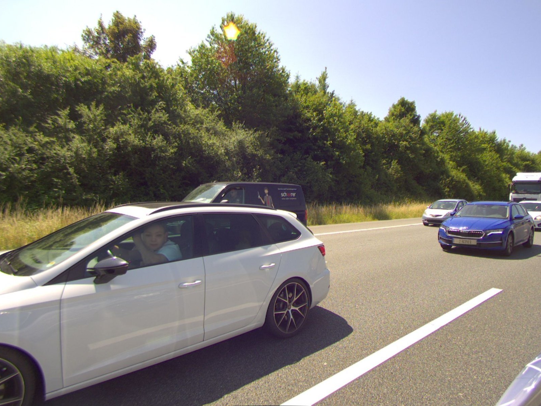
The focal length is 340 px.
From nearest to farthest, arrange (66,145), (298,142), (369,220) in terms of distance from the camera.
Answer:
(66,145) < (369,220) < (298,142)

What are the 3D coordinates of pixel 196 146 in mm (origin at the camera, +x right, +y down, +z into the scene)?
(-4011, -2932, 18076)

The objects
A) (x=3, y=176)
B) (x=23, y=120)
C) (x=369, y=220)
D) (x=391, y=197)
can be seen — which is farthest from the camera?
(x=391, y=197)

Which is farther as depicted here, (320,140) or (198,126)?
(320,140)

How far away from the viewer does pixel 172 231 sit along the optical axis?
3.13 m

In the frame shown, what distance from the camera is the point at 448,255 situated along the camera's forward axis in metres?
8.99

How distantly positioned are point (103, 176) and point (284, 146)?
1318 centimetres

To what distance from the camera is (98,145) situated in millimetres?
14969

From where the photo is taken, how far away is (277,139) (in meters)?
27.5

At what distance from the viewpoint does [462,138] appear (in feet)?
174

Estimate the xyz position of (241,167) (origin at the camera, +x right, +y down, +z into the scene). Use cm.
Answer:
(-177, -209, 2062)

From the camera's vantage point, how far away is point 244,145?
64.5 feet

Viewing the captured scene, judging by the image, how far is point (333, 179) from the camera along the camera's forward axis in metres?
27.6

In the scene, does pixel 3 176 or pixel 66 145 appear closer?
pixel 3 176

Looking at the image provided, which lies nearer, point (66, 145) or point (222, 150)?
point (66, 145)

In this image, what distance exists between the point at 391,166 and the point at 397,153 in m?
1.93

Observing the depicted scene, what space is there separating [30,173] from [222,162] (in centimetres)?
892

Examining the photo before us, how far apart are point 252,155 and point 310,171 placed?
17.3 feet

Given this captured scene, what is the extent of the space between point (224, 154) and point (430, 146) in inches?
1399

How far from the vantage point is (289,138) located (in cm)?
2776

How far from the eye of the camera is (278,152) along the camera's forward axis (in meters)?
23.5

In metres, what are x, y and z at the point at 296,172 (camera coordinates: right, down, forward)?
(1.88, -2.16, 24.62)

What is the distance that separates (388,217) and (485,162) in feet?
122
